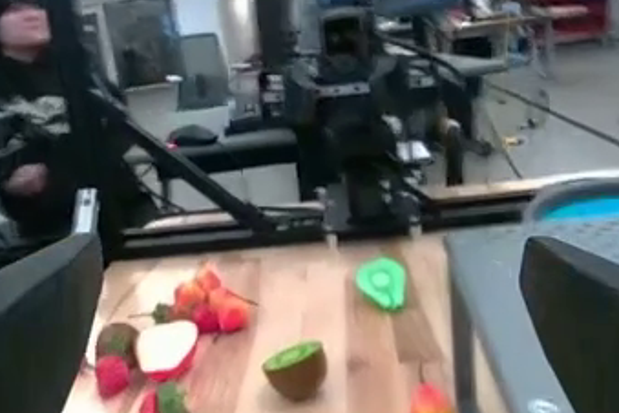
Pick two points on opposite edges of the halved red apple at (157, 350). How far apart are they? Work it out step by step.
Actual size: about 5.4 cm
Edges: (136, 350), (194, 350)
Size in pixels = 194 - 136 = 58 px
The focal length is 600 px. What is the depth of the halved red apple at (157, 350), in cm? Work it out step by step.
Depth = focal length * actual size / size in pixels = 600 * 5.4 / 58 = 55.9 cm
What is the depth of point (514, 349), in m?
0.261
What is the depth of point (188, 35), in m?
5.062
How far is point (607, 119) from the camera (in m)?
4.537
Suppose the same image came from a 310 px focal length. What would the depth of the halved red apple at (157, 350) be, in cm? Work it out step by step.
Depth = focal length * actual size / size in pixels = 310 * 5.4 / 58 = 28.9 cm
